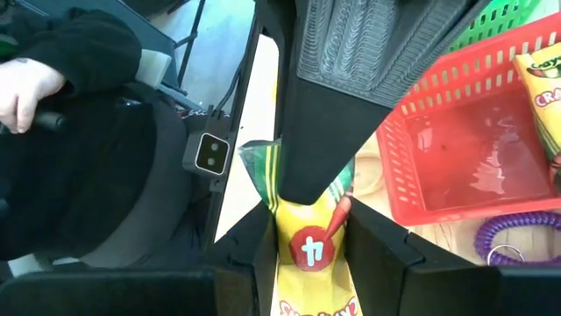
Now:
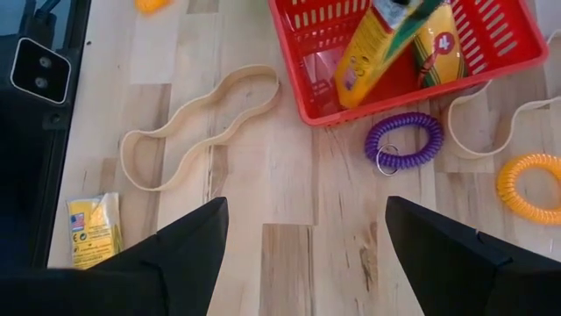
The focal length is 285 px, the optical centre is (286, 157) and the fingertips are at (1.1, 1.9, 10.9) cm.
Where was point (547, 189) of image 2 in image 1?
out of view
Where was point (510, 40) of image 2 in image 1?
out of view
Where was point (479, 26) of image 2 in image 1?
out of view
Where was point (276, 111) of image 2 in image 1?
[381, 193]
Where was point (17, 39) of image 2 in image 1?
[201, 135]
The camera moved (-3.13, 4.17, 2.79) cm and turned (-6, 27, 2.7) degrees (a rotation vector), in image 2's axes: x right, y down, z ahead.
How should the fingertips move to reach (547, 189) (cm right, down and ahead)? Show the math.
Match in image 1: out of view, so can't triangulate
Estimated depth ≈ 20.5 cm
Right of the camera ≈ 19.0 cm
Down from the camera ≈ 2.3 cm
Offset = (right, down, depth) - fingertips = (19.0, 2.3, 20.5) - (1.1, 1.9, 10.9) = (17.9, 0.4, 9.6) cm
Would the fingertips close on that exact spot? no
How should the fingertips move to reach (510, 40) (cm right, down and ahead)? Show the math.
Match in image 1: out of view, so can't triangulate
Estimated depth ≈ 18.3 cm
Right of the camera ≈ 14.6 cm
Down from the camera ≈ -7.6 cm
Offset = (right, down, depth) - fingertips = (14.6, -7.6, 18.3) - (1.1, 1.9, 10.9) = (13.5, -9.5, 7.4) cm
Would the fingertips close on that exact spot? no
